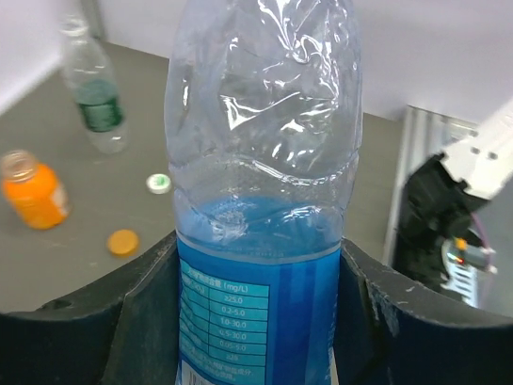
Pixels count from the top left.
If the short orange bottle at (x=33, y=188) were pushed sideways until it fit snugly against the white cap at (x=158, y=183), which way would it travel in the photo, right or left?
right

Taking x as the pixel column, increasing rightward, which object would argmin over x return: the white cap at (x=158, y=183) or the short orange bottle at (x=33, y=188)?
the short orange bottle

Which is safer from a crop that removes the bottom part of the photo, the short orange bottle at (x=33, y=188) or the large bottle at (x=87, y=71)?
the large bottle

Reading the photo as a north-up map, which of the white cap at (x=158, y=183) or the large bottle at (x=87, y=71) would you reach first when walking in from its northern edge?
the large bottle

